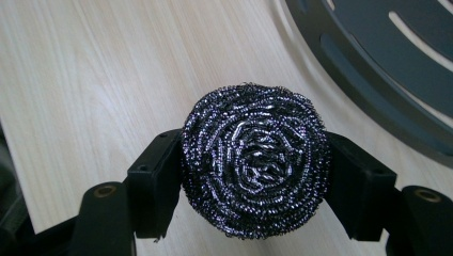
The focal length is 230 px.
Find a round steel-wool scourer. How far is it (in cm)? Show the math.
Location: (256, 149)
Opposite edges: (254, 84), (258, 237)
Span in the image = √((258 - 254)² + (237 - 84)²) = 153 px
Physical span ≈ 5.3 cm
Depth = focal length × physical span / span in the image = 230 × 5.3 / 153 = 8.0 cm
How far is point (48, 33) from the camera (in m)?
0.179
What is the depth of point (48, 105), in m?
0.172
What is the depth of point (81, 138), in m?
0.169
